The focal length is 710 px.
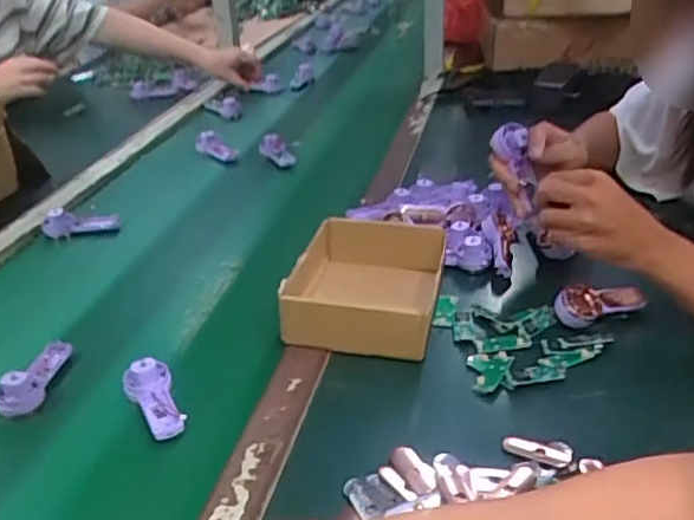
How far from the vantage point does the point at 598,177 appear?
65.8cm

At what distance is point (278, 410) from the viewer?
22.70 inches

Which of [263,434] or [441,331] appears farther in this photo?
[441,331]

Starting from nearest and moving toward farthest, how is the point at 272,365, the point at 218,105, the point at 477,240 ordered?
the point at 272,365
the point at 477,240
the point at 218,105

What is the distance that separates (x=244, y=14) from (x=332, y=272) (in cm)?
112.5

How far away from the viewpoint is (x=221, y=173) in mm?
1016

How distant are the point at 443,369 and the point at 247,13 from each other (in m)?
1.30

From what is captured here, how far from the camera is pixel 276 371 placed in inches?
24.28

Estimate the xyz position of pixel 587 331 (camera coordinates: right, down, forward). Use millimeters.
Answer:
(222, 66, 654)

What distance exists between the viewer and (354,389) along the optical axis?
23.84 inches

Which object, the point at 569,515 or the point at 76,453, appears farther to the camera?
the point at 76,453

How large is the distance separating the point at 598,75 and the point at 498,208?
27.22 inches

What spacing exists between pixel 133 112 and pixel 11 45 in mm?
224

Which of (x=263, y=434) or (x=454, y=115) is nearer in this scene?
(x=263, y=434)

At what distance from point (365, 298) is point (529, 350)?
0.22 metres

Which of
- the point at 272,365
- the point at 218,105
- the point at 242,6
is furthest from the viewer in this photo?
the point at 242,6

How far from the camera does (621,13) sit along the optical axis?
1384 mm

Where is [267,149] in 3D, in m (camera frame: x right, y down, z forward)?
(-0.113, -0.158, 1.011)

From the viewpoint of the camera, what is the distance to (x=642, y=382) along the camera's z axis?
60.2 centimetres

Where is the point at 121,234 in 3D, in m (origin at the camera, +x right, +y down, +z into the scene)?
(-0.280, -0.031, 0.876)

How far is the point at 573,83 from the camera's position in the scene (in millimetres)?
1349

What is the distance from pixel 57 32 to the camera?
1220 mm

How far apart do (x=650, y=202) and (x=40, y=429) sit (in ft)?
2.50
